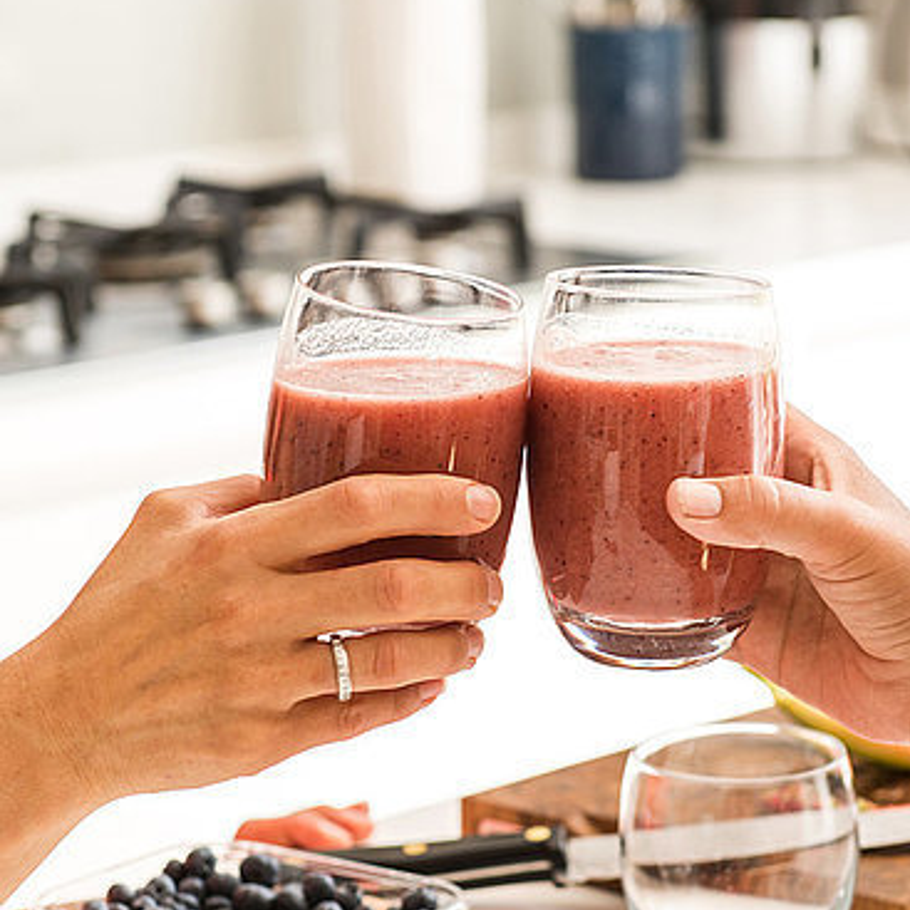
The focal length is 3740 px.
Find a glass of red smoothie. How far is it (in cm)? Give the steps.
Pixel: (633, 442)
Edge pixels: (633, 665), (658, 269)
Span in the image = sqrt((658 - 633)^2 + (665 - 269)^2) = 397 px
True span: about 13.5 cm
Distance from the camera = focal length * true span / span in the image = 3740 * 13.5 / 397 = 127.2 cm
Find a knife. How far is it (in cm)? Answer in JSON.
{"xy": [668, 841], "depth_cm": 149.3}
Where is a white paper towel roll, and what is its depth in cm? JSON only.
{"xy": [417, 58], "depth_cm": 256.5}
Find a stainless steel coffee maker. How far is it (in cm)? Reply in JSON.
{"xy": [777, 3], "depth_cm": 281.0}
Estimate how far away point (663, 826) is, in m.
1.493
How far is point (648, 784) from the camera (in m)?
1.495
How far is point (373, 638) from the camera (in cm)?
125.5
